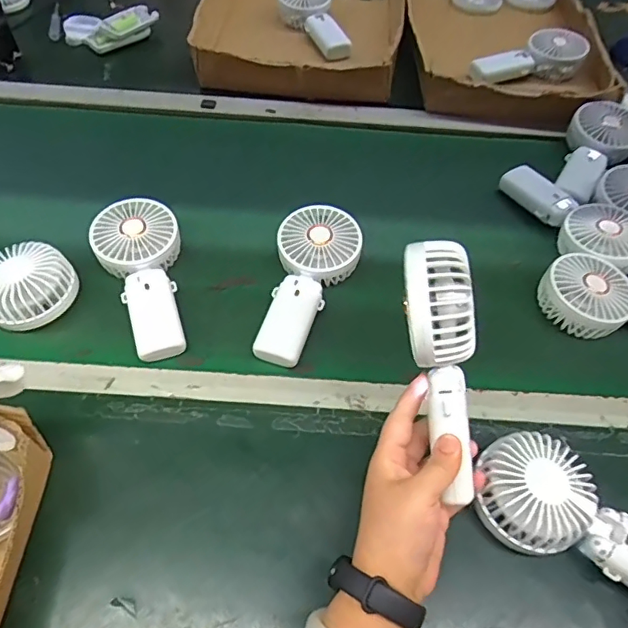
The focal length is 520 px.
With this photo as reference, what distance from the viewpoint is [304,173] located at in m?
0.715

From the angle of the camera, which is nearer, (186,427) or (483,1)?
(186,427)

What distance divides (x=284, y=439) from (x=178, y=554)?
119mm

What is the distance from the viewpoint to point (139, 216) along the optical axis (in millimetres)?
545

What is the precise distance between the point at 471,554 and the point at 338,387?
0.568 ft

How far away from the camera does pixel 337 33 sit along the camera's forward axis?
0.789m

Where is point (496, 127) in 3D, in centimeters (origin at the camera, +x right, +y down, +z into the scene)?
(24.8, -25.4, 71.1)

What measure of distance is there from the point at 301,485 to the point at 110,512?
15.1cm

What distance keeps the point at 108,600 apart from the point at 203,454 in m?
0.119

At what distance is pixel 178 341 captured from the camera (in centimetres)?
49.2

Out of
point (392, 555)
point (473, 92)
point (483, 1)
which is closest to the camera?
point (392, 555)

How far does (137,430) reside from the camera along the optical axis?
1.456ft

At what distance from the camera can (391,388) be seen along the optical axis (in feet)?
1.597

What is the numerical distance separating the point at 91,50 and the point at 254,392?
0.629 meters

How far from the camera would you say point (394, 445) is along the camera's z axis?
1.219 ft

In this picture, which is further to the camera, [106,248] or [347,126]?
[347,126]

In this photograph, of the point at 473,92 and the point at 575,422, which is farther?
the point at 473,92

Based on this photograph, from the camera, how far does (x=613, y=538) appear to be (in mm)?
399

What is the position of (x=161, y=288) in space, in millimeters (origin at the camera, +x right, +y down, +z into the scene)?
(-150, -25, 515)

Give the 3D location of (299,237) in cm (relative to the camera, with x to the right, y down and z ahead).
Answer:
(-1.5, -8.0, 54.7)

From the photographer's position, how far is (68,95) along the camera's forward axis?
713 mm

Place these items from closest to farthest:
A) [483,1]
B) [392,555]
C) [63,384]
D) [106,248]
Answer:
[392,555], [63,384], [106,248], [483,1]

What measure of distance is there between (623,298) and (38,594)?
571 mm
